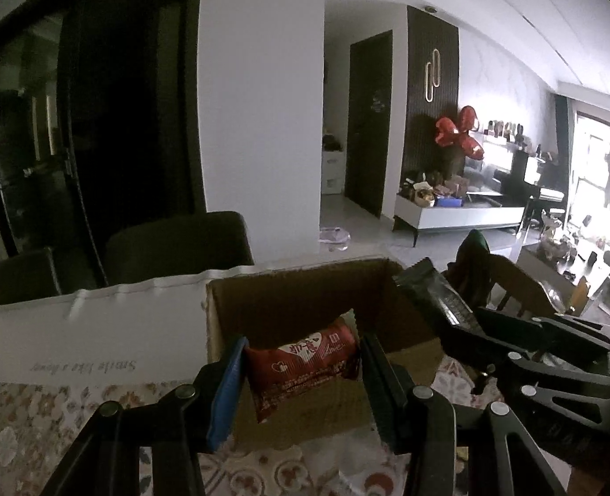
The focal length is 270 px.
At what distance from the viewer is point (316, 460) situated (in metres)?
0.237

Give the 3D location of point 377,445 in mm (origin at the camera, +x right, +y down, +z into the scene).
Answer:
(87, 230, 250)

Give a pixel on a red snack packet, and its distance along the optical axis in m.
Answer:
[302, 363], 0.108 m

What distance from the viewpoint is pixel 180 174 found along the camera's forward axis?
1280 millimetres

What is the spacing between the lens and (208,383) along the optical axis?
0.084m

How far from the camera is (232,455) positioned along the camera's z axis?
0.236m

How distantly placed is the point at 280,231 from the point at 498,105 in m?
3.042

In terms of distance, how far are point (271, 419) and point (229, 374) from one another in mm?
155

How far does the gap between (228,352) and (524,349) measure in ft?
0.542

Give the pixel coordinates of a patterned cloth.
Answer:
(28,431)

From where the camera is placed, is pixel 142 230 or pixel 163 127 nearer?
pixel 142 230

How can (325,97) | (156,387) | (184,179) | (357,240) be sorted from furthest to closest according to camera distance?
(325,97), (357,240), (184,179), (156,387)

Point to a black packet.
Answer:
(433, 292)

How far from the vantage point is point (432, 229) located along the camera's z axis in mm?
2247

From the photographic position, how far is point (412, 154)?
231.3 cm

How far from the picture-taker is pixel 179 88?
3.415ft

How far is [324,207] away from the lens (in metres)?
3.164

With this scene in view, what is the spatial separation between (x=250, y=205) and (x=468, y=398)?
1226 millimetres

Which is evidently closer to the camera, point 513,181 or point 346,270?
point 346,270

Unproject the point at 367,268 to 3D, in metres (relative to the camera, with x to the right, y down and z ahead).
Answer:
(0.079, 0.026, 0.338)

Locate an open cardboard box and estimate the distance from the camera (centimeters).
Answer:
(293, 294), 32.2 centimeters
